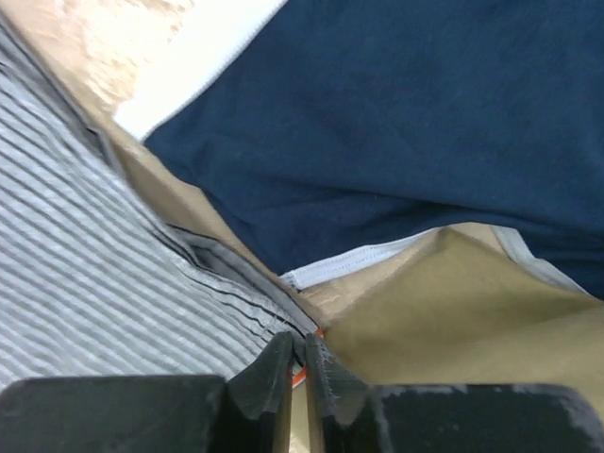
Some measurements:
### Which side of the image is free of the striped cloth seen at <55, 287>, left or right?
Right.

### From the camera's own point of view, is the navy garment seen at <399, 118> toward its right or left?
Right.

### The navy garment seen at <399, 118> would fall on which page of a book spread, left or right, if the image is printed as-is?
Right.

